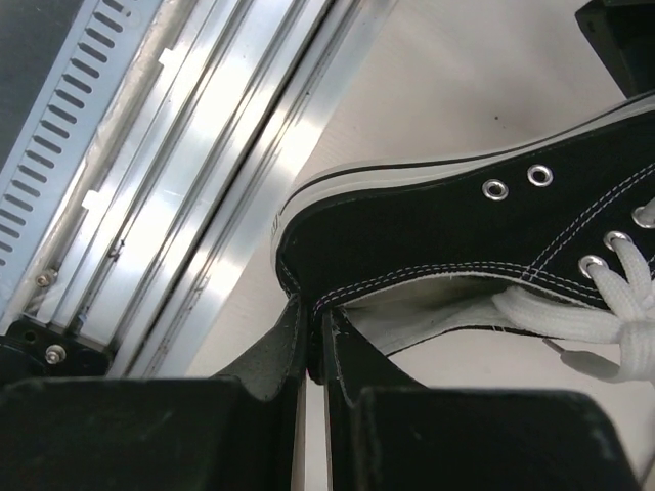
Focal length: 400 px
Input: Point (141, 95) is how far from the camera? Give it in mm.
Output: 261
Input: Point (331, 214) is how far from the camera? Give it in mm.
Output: 140
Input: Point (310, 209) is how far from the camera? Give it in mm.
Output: 143
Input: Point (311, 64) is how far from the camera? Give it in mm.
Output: 273
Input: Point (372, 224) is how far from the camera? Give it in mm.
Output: 138
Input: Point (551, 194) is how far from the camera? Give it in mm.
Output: 125
